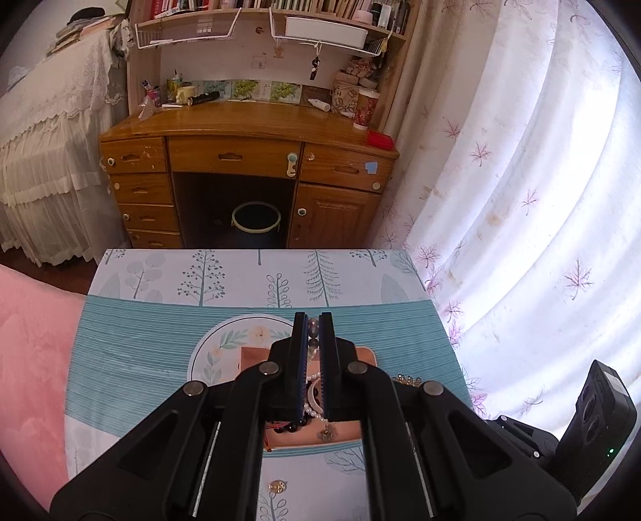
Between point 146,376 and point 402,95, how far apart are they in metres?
1.123

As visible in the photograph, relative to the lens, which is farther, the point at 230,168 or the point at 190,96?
the point at 190,96

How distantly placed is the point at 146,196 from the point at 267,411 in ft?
3.583

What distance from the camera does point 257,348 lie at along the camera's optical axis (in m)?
0.289

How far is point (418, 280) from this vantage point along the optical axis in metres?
0.486

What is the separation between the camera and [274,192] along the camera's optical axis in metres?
1.117

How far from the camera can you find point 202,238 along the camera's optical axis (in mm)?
1245

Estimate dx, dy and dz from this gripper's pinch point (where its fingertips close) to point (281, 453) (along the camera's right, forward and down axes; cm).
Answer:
(-4.1, 10.2, 22.0)

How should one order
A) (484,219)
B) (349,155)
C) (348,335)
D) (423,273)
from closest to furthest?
1. (348,335)
2. (484,219)
3. (423,273)
4. (349,155)

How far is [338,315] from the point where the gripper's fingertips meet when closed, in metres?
0.280

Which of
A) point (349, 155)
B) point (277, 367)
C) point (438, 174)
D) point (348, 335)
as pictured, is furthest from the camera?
point (349, 155)

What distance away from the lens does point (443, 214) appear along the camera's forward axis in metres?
0.605

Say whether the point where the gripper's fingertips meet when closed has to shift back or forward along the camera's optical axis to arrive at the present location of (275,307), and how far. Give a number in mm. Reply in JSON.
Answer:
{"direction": "forward", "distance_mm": 257}

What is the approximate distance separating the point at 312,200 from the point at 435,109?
0.563 metres

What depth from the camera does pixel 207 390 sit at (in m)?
0.065

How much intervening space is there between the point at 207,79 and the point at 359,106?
31.94 inches

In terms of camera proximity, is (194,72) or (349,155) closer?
(349,155)

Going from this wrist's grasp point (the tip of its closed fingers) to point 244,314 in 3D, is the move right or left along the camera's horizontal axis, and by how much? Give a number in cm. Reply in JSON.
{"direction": "left", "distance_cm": 10.9}

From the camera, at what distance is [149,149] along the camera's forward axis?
0.706 meters

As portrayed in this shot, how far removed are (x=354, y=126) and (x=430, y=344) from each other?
0.902 metres

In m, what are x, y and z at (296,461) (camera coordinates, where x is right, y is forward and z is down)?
(-0.023, 0.228, 0.265)

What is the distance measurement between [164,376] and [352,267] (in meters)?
0.381

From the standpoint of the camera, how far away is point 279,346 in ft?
0.309

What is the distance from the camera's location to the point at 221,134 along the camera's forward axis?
72.3cm

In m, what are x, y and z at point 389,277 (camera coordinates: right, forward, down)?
(0.150, 0.475, 0.052)

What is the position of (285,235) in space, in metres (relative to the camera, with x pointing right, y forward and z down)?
(-0.140, 1.176, -0.081)

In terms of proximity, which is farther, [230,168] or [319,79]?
[319,79]
